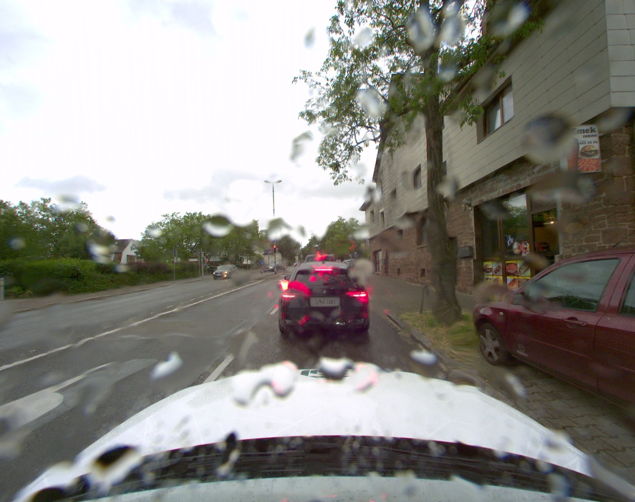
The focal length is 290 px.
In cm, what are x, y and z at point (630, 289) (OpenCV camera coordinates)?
(246, 30, 224)

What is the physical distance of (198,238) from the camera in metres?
53.7

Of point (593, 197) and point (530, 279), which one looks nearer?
point (530, 279)

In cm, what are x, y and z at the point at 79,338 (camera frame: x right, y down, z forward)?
(-482, 177, 588)

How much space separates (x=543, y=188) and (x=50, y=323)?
13277 millimetres

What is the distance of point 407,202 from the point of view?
1571 cm

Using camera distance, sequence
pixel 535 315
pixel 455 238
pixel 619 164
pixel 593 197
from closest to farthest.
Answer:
pixel 535 315, pixel 619 164, pixel 593 197, pixel 455 238

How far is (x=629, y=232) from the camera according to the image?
5.20 meters

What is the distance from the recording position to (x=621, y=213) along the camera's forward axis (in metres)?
5.23

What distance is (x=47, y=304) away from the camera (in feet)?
43.0

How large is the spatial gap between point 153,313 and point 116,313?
1.48 meters

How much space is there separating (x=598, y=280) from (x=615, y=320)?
349 millimetres

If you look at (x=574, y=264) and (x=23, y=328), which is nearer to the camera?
(x=574, y=264)

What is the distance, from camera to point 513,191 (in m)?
7.96

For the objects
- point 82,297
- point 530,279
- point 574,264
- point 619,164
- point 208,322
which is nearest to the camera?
point 574,264

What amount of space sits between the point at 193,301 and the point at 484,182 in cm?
1104

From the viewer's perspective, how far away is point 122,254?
6335 centimetres

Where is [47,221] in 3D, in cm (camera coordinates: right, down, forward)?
(-4516, -485, 4903)

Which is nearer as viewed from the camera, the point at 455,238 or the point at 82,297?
the point at 455,238

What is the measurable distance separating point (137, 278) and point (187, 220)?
119 feet

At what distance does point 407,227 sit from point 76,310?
15.6 metres

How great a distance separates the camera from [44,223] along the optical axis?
48892 millimetres

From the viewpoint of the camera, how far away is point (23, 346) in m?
5.67
